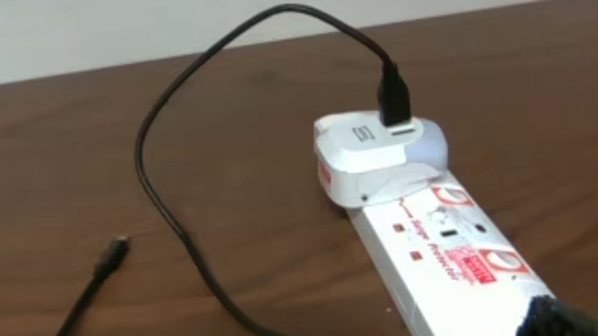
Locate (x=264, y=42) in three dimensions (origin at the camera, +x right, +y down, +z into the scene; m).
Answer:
(-0.037, -0.126, 0.611)

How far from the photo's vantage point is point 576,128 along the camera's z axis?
45.5 centimetres

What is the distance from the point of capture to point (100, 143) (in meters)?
0.47

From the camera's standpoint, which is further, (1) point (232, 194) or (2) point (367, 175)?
(1) point (232, 194)

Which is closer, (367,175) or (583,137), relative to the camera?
(367,175)

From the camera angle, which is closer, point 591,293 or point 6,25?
point 591,293

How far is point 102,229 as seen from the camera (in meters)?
0.38

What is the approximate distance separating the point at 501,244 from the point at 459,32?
1.089 feet

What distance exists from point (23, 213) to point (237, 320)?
0.18 metres

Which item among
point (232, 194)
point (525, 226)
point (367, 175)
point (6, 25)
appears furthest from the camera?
point (6, 25)

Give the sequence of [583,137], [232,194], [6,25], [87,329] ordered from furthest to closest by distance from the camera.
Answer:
[6,25]
[583,137]
[232,194]
[87,329]

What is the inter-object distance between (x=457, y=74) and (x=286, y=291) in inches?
11.10

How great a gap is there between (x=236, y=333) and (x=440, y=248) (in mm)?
110

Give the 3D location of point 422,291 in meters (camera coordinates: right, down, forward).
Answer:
(0.055, 0.057, 0.298)

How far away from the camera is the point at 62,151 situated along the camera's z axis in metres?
0.46

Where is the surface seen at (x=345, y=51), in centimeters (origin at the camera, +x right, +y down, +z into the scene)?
(4.0, -10.9, 58.3)

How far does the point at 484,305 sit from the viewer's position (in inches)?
11.37

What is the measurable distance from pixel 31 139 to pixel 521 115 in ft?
1.25

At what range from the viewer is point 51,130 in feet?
1.60

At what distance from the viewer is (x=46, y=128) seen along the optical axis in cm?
49.1

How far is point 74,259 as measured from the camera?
0.36 metres

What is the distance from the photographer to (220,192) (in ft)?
1.34

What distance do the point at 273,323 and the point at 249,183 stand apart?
12.5 centimetres
